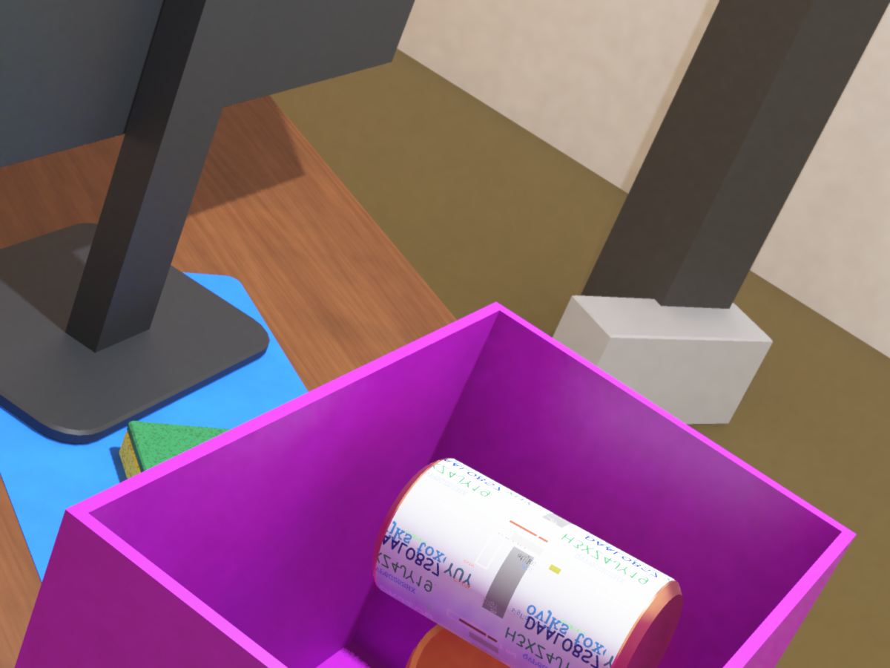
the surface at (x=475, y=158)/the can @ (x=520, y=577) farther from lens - the surface at (x=475, y=158)
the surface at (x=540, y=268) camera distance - 364 centimeters
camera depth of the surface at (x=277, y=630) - 78 centimeters
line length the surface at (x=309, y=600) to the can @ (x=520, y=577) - 15 centimeters
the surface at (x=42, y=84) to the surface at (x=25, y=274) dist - 23 centimeters
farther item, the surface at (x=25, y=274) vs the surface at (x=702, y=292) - the surface at (x=702, y=292)
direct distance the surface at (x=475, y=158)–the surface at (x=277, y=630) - 332 centimeters
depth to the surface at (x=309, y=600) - 79 centimeters
